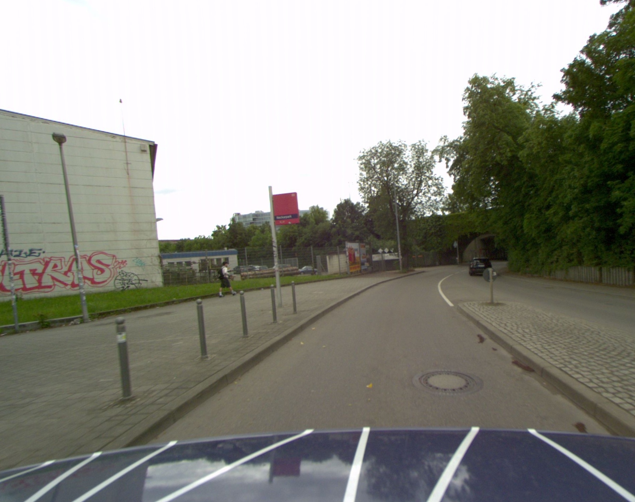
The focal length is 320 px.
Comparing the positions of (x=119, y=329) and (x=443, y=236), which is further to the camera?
(x=443, y=236)

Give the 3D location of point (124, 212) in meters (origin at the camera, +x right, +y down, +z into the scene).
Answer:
(-10.56, -2.07, 20.22)

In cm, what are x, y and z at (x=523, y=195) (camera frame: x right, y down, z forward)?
(1394, -378, 1997)

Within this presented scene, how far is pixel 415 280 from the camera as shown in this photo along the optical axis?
22688mm

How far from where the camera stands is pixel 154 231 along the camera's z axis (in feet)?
68.1

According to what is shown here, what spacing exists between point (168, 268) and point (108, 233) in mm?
4294

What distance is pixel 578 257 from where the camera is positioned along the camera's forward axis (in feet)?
48.5

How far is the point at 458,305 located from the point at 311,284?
42.8ft

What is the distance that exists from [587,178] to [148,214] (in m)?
22.4

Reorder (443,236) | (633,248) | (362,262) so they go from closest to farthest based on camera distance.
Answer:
(633,248) < (362,262) < (443,236)

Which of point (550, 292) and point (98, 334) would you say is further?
point (550, 292)

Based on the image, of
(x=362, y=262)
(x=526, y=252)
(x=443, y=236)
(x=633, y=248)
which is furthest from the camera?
(x=443, y=236)

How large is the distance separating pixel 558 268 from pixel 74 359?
2105 cm

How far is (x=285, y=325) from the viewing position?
811cm

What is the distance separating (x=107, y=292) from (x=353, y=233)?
38170 mm

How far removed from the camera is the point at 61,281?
18881mm

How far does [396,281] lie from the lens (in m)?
22.5

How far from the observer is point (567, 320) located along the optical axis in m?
6.91

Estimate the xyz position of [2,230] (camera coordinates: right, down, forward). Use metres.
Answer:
(-14.75, -0.90, 18.11)

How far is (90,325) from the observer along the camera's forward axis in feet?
40.1

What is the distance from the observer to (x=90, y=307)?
1379 cm

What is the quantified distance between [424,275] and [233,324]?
22.4 meters

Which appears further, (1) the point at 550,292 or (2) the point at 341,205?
(2) the point at 341,205
